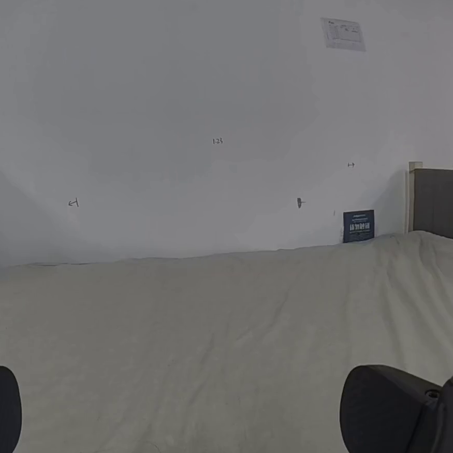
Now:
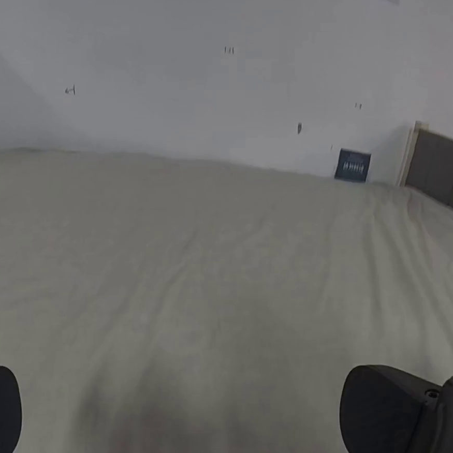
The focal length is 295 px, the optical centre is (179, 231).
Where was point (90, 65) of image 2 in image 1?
[89, 176]
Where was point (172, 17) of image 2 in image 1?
[158, 119]
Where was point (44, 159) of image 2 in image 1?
[56, 274]
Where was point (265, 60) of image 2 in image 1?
[253, 144]
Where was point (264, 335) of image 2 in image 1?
[292, 436]
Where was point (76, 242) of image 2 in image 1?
[96, 365]
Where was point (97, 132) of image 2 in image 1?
[104, 241]
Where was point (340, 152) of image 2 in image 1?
[343, 216]
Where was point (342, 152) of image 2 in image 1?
[346, 215]
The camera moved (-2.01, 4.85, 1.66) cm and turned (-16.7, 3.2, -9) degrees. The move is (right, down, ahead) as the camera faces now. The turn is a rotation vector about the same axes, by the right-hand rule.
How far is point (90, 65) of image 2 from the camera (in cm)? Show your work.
Same point in image 1: (89, 176)
Lens distortion: too large to triangulate
Depth ~ 105.7 cm
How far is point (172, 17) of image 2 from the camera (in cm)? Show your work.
Same point in image 1: (158, 119)
Lens distortion: too large to triangulate
Depth ~ 96.4 cm
